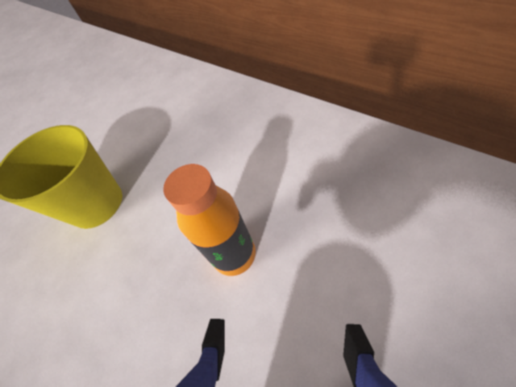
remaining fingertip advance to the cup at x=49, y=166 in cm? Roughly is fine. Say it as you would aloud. Eighteen centimetres
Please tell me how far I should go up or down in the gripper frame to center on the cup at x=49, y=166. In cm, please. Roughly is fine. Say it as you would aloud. Six centimetres up
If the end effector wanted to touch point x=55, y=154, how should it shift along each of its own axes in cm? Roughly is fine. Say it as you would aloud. Twenty-four centimetres to the left, eight centimetres up, eighteen centimetres forward
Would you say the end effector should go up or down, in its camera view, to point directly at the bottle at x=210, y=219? Up
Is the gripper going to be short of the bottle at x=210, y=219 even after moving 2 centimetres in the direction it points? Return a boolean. True
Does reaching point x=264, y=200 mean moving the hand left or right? Left
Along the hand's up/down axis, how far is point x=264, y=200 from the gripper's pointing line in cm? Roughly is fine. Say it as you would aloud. Three centimetres up
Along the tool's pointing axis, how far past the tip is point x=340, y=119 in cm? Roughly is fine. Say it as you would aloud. Twenty-three centimetres
